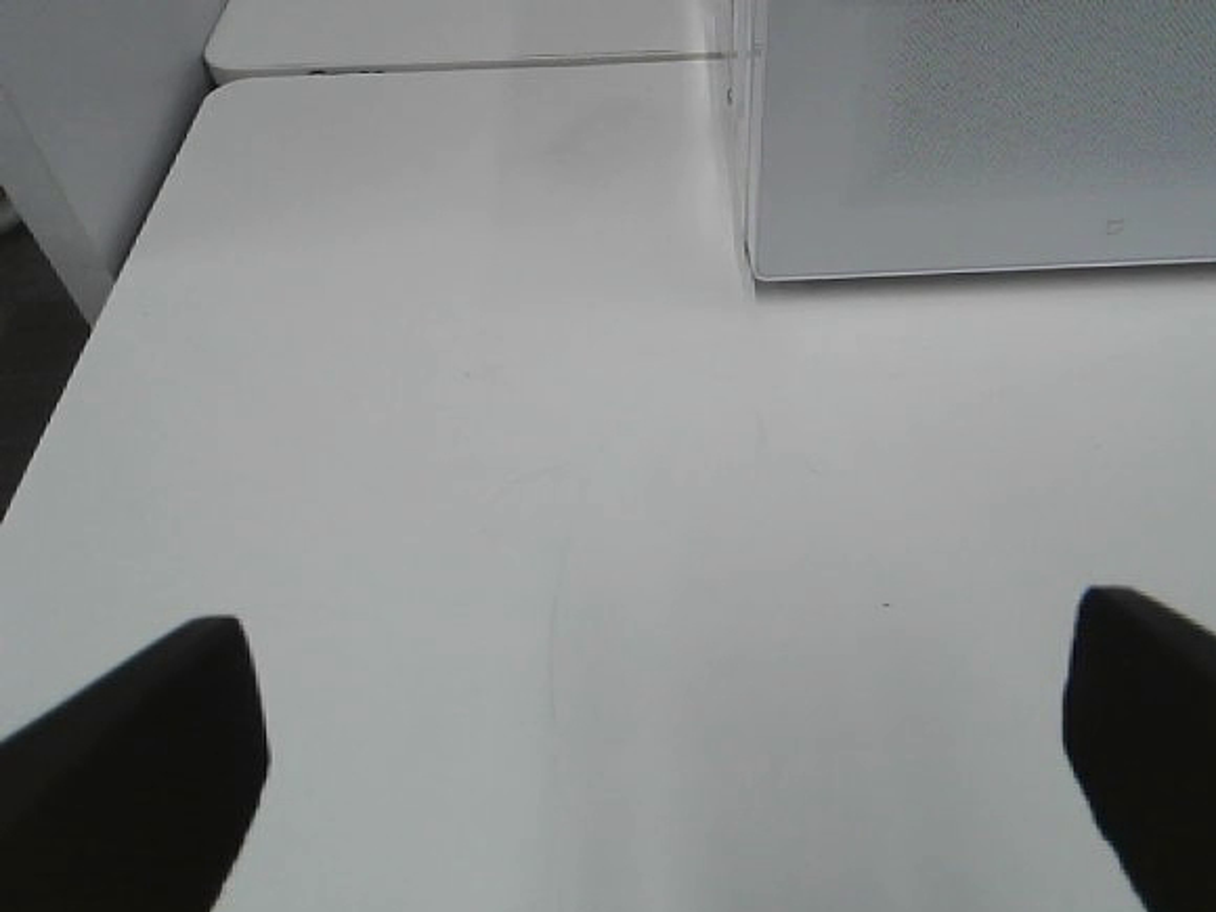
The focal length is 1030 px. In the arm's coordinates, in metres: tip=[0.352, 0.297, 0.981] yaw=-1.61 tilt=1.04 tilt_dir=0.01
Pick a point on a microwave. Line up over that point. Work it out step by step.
Microwave: pixel (910, 135)
Where the gripper would land: below the image
Error right in the image ≈ 0.103 m
Error up in the image ≈ 0.365 m
Image right, in the arm's axes = (cos(yaw), sin(yaw)) = (cos(-1.61), sin(-1.61)) = (-0.039, -0.999)
Image up, in the arm's axes = (-sin(yaw), cos(yaw)) = (0.999, -0.039)
Move = error right × image right + error up × image up = 0.103 × (-0.039, -0.999) + 0.365 × (0.999, -0.039) = (0.361, -0.117) m
New position = tip + move = (0.352, 0.297) + (0.361, -0.117) = (0.713, 0.180) m
Length of the move = √(0.361² + (-0.117)²) = 0.379 m
Lined up to begin with (within 0.02 m)? 0.379 ≥ 0.02, so no
